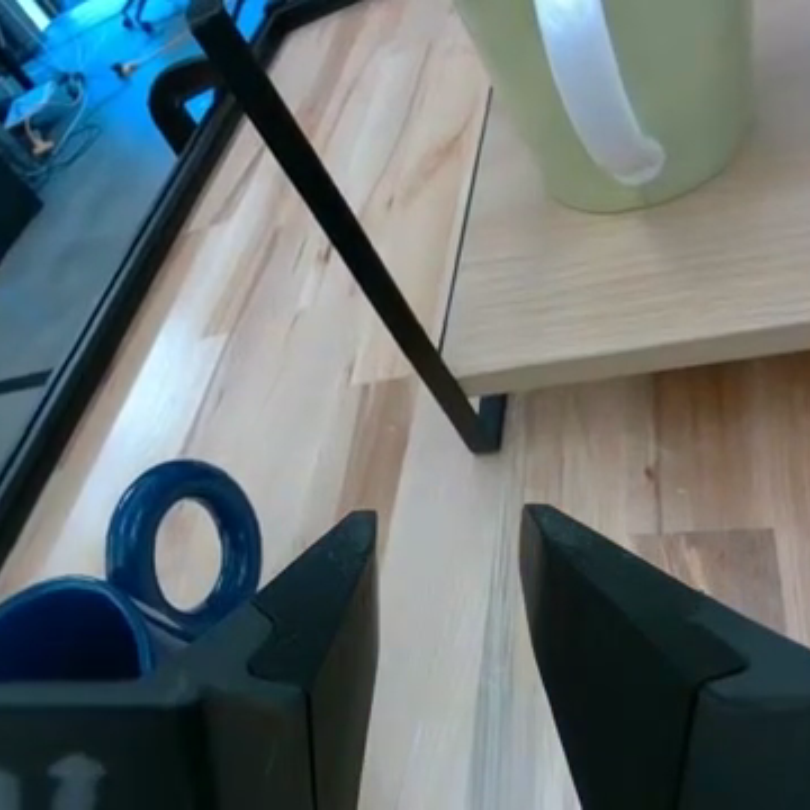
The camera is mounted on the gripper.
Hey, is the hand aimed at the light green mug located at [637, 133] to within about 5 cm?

nope

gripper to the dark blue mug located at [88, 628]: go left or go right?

left

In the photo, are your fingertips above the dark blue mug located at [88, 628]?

yep

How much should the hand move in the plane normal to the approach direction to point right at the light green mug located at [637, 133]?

right 6.1 cm, then up 5.9 cm

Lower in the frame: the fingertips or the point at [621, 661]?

the point at [621, 661]

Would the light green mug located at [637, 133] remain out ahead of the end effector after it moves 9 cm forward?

yep

